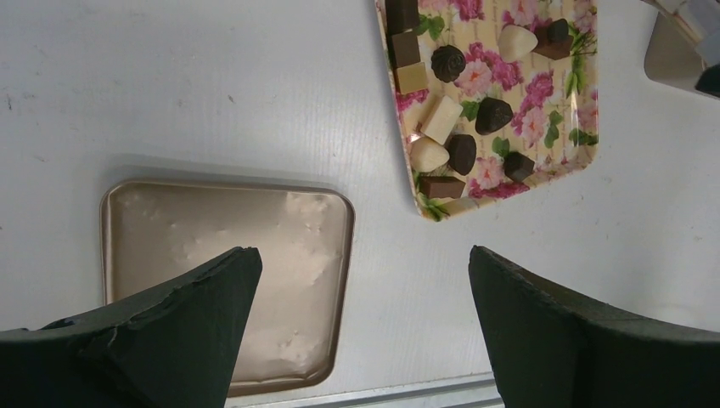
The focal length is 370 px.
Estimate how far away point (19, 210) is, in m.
0.245
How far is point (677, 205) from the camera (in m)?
0.468
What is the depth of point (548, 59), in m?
0.345
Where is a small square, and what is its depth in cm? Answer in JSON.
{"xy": [411, 76], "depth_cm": 29.0}
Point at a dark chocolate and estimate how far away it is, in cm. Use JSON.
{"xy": [448, 57], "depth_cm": 29.5}
